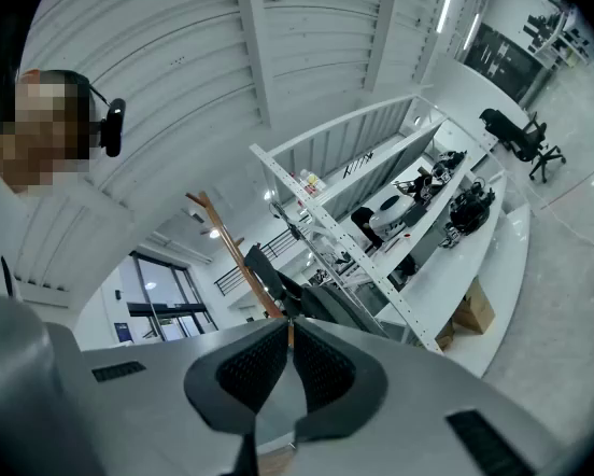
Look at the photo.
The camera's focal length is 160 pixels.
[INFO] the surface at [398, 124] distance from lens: 5.3 feet
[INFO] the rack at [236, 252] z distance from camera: 1.8 feet
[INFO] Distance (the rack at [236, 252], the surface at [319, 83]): 8.0 feet
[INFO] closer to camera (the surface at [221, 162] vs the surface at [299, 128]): the surface at [221, 162]
